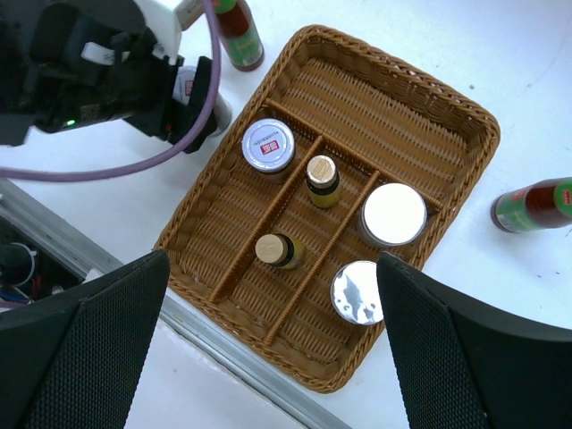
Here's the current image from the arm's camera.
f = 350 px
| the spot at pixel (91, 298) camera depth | 0.092 m |
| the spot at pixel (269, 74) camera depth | 0.459 m |
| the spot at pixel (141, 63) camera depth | 0.313 m |
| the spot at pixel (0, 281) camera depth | 0.486 m |
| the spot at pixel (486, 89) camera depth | 0.479 m |
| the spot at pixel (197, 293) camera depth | 0.444 m |
